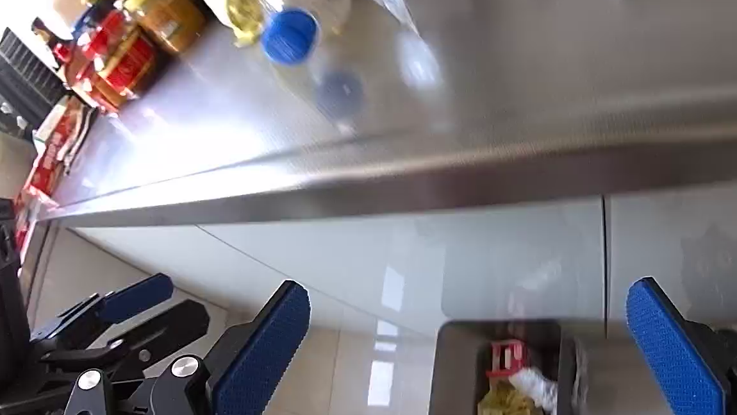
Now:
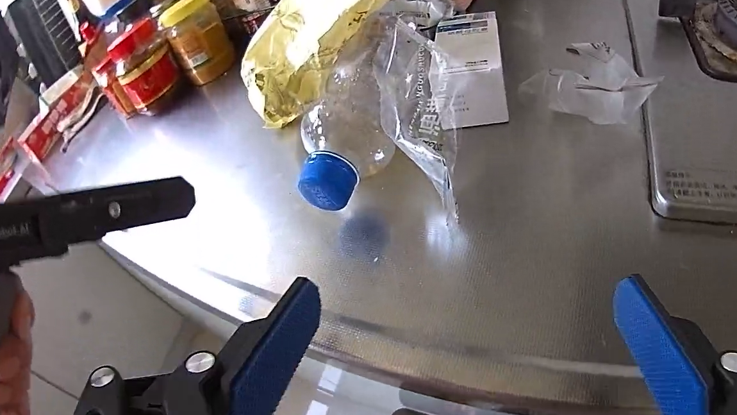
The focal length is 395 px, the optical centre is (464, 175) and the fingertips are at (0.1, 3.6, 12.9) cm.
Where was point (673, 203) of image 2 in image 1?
out of view
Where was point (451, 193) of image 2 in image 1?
[410, 17]
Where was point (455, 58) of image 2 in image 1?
out of view
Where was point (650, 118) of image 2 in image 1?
out of view
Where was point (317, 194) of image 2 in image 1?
[282, 46]
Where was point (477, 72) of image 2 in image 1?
out of view
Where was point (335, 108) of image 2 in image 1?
out of view
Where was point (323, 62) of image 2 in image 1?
out of view
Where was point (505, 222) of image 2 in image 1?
[470, 26]
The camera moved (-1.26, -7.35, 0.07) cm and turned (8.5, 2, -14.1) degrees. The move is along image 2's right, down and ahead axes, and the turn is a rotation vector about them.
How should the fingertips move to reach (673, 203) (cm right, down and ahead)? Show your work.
Same point in image 1: out of view, so can't triangulate
Estimated depth ≈ 18.3 cm
Right of the camera ≈ 10.7 cm
Down from the camera ≈ 1.4 cm
From the fingertips = (right, down, depth) - fingertips = (10.7, 1.4, 18.3) - (0.1, 3.6, 12.9) = (10.6, -2.2, 5.4) cm
Is that point where the fingertips would close? no
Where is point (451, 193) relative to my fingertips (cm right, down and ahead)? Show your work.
Same point in image 1: (410, 17)
Lens distortion: too large to triangulate
Estimated depth ≈ 19.5 cm
Right of the camera = (x - centre x) * depth / focal length = (451 - 464) * 19.5 / 395 = -0.6 cm
Down from the camera = (y - centre y) * depth / focal length = (193 - 175) * 19.5 / 395 = 0.9 cm
From the fingertips = (right, down, depth) - fingertips = (-0.6, 0.9, 19.5) - (0.1, 3.6, 12.9) = (-0.7, -2.7, 6.6) cm
Is that point where the fingertips would close? no
